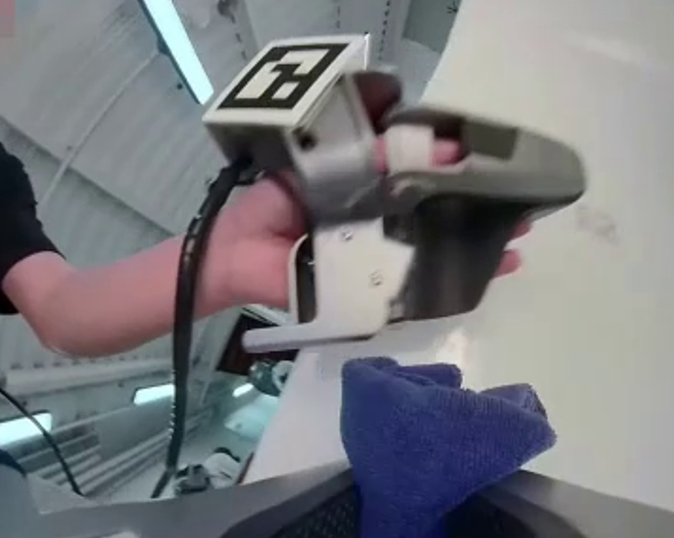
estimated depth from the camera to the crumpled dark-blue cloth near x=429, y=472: 0.063 m.
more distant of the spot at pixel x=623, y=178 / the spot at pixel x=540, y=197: The spot at pixel x=623, y=178.
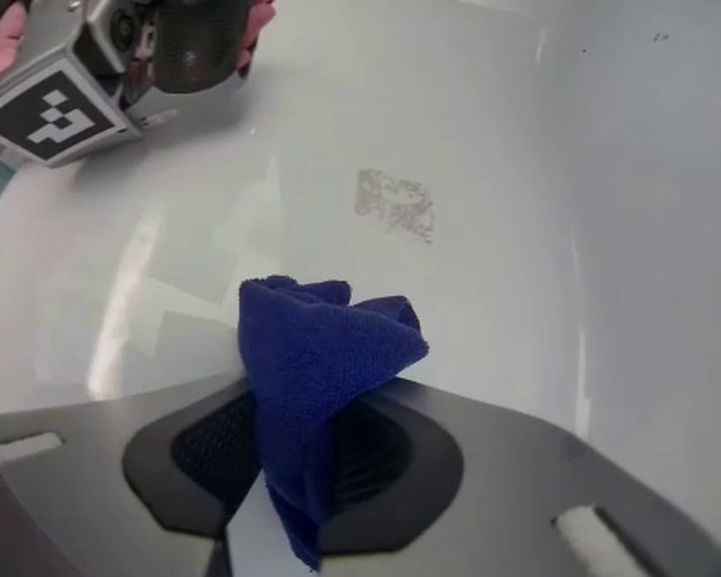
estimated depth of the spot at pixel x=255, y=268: 0.126 m.
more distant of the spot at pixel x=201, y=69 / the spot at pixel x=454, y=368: The spot at pixel x=454, y=368.
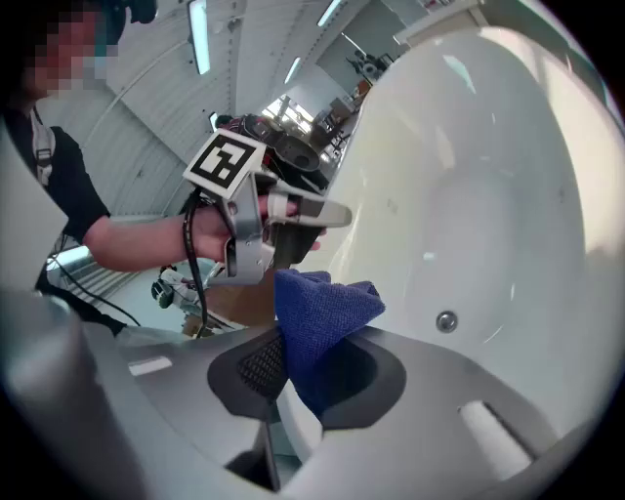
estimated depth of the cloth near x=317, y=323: 0.077 m.
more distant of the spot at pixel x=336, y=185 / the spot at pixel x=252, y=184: The spot at pixel x=336, y=185.
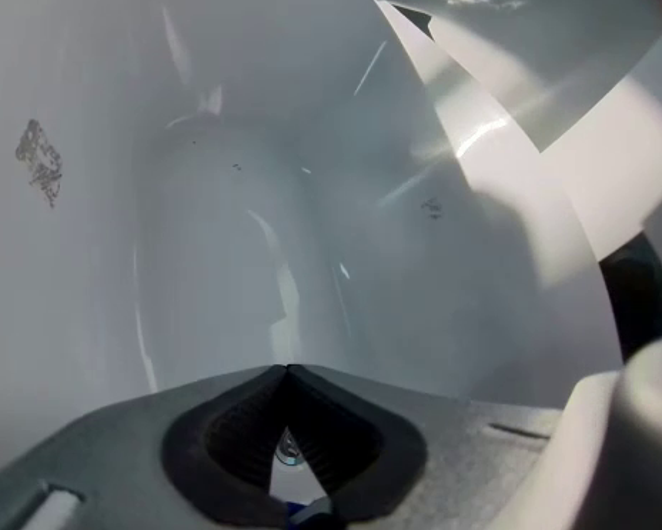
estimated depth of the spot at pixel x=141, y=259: 0.258 m.
